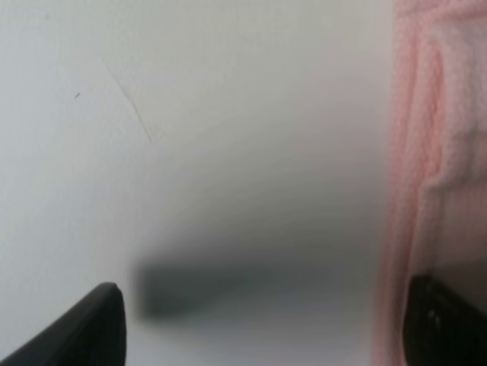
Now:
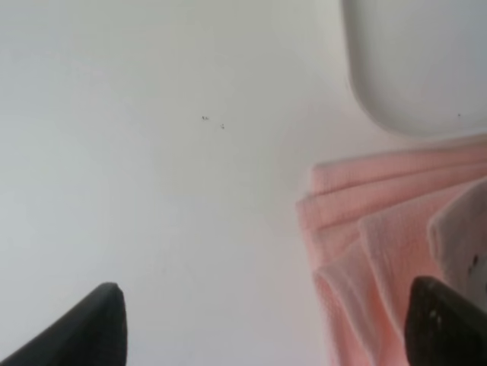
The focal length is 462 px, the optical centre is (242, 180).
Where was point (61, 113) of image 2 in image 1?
out of view
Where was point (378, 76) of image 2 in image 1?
out of view
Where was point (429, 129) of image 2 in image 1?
out of view
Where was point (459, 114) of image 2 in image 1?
out of view
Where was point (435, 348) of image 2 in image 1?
on the gripper
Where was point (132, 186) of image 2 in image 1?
out of view
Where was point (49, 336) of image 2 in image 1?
on the gripper
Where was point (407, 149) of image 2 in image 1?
out of view
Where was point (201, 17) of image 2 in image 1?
out of view
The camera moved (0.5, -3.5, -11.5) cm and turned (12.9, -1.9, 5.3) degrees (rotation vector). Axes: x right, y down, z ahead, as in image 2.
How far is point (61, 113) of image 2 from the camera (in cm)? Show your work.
In image 1: out of view, so can't triangulate
Estimated depth ≈ 21.0 cm
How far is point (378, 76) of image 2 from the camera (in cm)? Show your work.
In image 1: out of view, so can't triangulate
Estimated depth ≈ 20.4 cm
